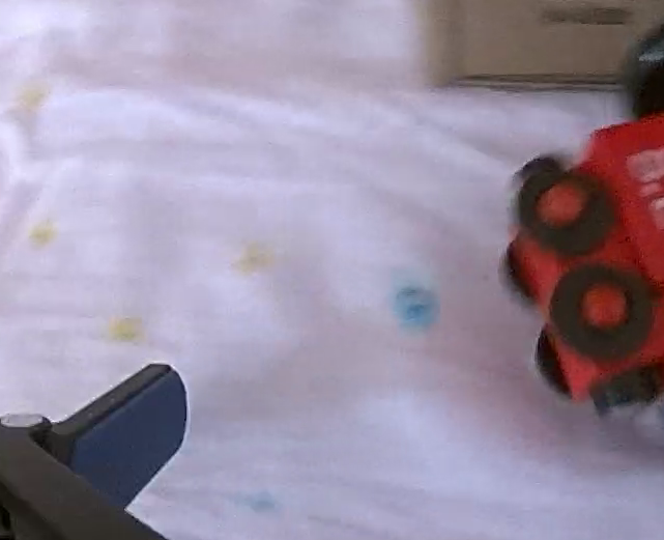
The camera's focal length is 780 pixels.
[INFO] distance between the red toy train located at (x=647, y=250) and the spot at pixel (x=110, y=67): 5.7 in
[INFO] depth of the red toy train located at (x=647, y=250): 4.9 in
[INFO] the spot at pixel (x=521, y=415) depth value: 5.9 in
[INFO] the spot at pixel (x=663, y=532) range from camera: 5.3 in
[INFO] estimated depth of the spot at pixel (x=110, y=67): 7.7 in
[INFO] the spot at pixel (x=259, y=311) depth (from camera): 6.6 in
[INFO] spatial distance the spot at pixel (x=259, y=311) to the spot at pixel (x=133, y=380): 1.7 in
[INFO] point-to-point distance the spot at pixel (x=56, y=333)–the spot at pixel (x=406, y=129): 3.7 in
